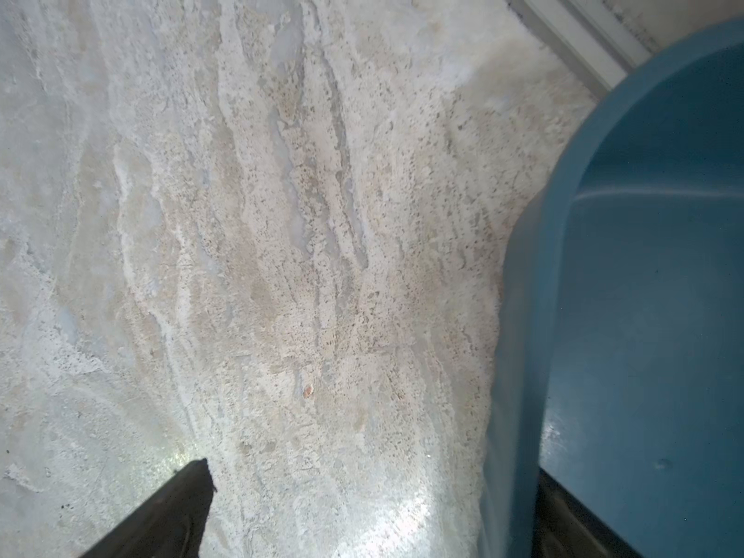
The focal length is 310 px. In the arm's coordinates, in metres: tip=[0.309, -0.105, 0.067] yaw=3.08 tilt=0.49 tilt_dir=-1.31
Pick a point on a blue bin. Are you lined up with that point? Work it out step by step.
Blue bin: pixel (659, 345)
Where the gripper would land: (374, 412)
Error right in the image ≈ 0.119 m
Error up in the image ≈ 0.033 m
Image right, in the arm's axes = (cos(yaw), sin(yaw)) = (cos(3.08), sin(3.08)) = (-0.998, 0.062)
Image up, in the arm's axes = (-sin(yaw), cos(yaw)) = (-0.062, -0.998)
Move = error right × image right + error up × image up = 0.119 × (-0.998, 0.062) + 0.033 × (-0.062, -0.998) = (-0.121, -0.026) m
Goal = tip + move = (0.309, -0.105) + (-0.121, -0.026) = (0.188, -0.131) m
Length of the move = √((-0.121)² + (-0.026)²) = 0.124 m
Lined up (within 0.02 m)? 0.124 ≥ 0.02, so no
